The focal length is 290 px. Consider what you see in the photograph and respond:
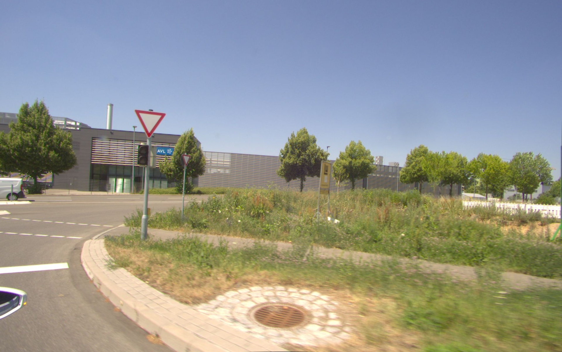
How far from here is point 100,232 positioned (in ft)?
33.8

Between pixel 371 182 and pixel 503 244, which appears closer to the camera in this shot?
pixel 503 244

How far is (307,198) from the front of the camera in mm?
23237

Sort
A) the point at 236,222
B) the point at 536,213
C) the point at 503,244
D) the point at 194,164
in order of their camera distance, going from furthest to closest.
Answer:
1. the point at 194,164
2. the point at 536,213
3. the point at 236,222
4. the point at 503,244

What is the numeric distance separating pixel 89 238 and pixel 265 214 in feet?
22.7

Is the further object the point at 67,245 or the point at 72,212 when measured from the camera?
the point at 72,212

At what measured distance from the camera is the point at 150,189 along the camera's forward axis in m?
41.8

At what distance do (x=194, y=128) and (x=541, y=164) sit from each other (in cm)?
6744

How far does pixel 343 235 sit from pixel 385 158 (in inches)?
2685

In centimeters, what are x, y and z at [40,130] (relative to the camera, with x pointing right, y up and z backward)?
(-2635, 539, -3142)

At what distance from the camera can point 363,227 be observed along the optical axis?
10.4 m

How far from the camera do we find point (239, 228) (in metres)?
11.9

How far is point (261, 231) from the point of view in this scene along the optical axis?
36.7 feet

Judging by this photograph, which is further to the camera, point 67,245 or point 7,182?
point 7,182

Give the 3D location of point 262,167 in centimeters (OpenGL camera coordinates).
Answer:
(-398, 291, -6091)

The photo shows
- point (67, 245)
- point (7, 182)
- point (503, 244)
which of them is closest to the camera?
point (67, 245)

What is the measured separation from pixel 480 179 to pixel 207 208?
191 ft

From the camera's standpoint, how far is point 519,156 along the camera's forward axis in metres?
61.1

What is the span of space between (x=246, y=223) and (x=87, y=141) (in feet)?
186

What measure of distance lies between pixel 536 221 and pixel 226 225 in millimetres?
22299

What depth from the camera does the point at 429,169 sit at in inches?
1949

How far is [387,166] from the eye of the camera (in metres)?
68.5

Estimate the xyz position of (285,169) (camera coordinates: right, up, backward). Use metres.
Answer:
(0.66, 1.81, -45.64)
